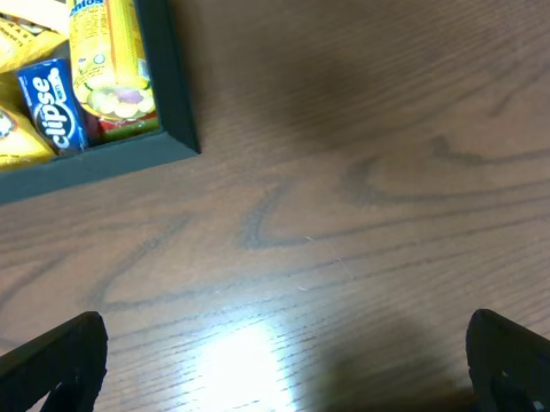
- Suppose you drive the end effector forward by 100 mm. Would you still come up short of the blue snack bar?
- yes
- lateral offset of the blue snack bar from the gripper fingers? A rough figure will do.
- 157 mm to the left
